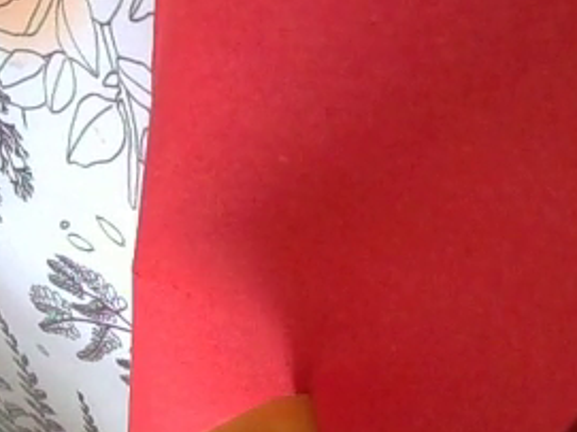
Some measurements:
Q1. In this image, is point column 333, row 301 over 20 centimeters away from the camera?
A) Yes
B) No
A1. B

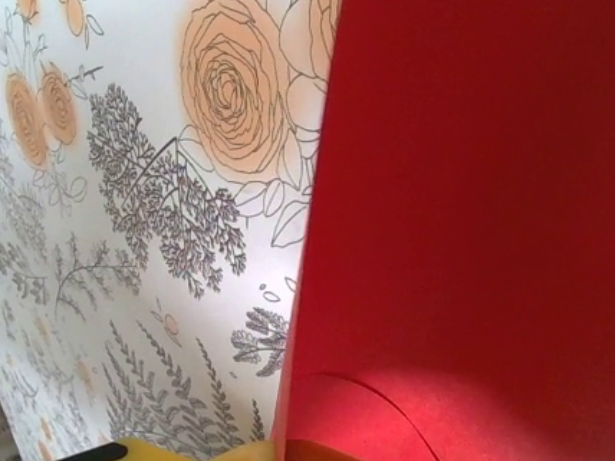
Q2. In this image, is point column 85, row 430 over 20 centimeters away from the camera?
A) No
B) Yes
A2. B

